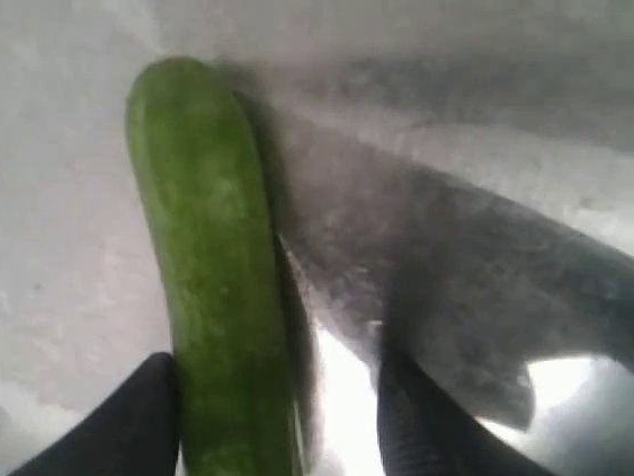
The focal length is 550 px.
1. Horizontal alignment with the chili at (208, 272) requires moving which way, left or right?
left
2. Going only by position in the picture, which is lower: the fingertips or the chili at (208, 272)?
the fingertips
